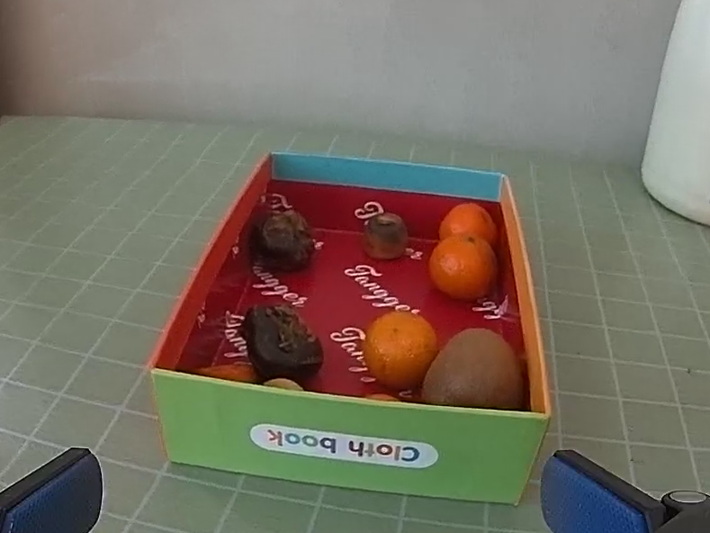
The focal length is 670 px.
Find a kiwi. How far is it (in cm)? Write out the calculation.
Position in the image: (476, 368)
Edges: (431, 364), (522, 371)
Size in the image = √((522 − 431)² + (371 − 364)²) = 91 px
True size ≈ 4.2 cm
Distance = focal length × true size / size in the image = 670 × 4.2 / 91 = 30.9 cm
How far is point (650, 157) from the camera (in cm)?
54.6
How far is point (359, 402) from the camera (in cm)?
26.2
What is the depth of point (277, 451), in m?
0.286
